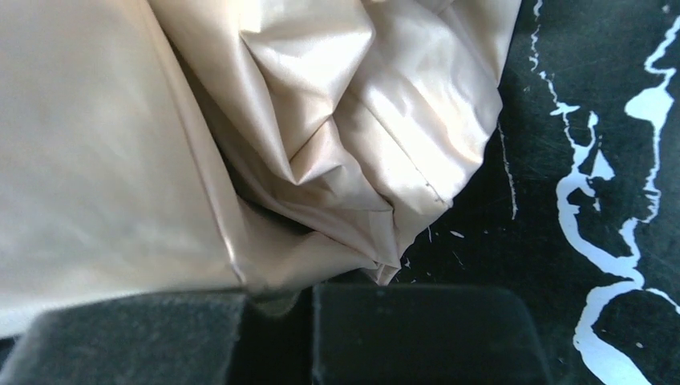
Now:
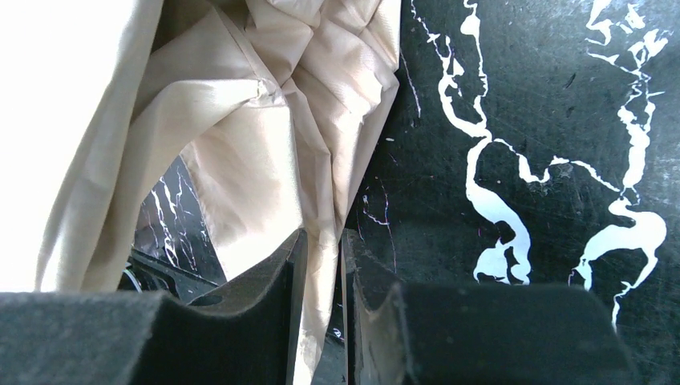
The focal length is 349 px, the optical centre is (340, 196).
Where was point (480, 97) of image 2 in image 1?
[637, 222]
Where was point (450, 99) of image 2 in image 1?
[575, 209]
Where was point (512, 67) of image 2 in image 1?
out of view
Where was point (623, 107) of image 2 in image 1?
out of view
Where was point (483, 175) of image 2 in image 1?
[611, 327]
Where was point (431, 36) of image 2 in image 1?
[560, 106]
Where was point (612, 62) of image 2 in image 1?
out of view
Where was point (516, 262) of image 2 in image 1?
out of view
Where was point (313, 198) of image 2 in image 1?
hidden
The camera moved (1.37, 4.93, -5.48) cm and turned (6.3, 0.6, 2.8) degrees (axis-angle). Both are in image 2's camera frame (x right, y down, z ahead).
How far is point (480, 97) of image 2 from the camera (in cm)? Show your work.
Same point in image 1: (637, 222)
Lens distortion: small
Corrected for the turn = (637, 222) rotated by (-6.3, -0.6, -2.8) degrees = (636, 246)
Disparity in x = 636 - 480 = 156 px
Pixels from centre = 636 - 340 = 296 px
Depth = (focal length * move right - pixels from centre * move ahead) / disparity = (349 * 1.37 - 296 * (-5.48)) / 156 = (478.13 - (-1622.08)) / 156 = 2100.21 / 156 = 13.5 cm
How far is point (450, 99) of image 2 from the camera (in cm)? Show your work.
Same point in image 1: (575, 209)
Lens distortion: small
Corrected for the turn = (575, 209) rotated by (-6.3, -0.6, -2.8) degrees = (573, 236)
Disparity in y = 236 - 99 = 137 px
Pixels from centre = 236 - 196 = 40 px
Depth = (focal length * move down - pixels from centre * move ahead) / disparity = (349 * 4.93 - 40 * (-5.48)) / 137 = (1720.57 - (-219.2)) / 137 = 1939.77 / 137 = 14.2 cm
